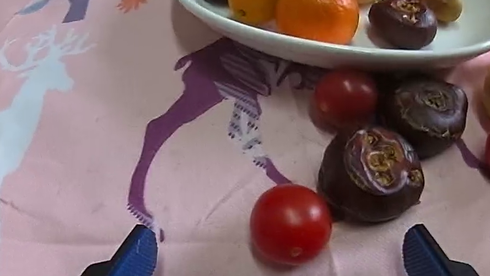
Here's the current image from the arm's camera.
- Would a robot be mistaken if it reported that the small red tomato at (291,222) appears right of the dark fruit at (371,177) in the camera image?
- yes
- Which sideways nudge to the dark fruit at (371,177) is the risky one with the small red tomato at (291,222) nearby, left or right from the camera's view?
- left
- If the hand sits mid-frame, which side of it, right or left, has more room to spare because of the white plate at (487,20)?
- left
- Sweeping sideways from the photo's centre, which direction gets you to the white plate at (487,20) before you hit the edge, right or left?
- right
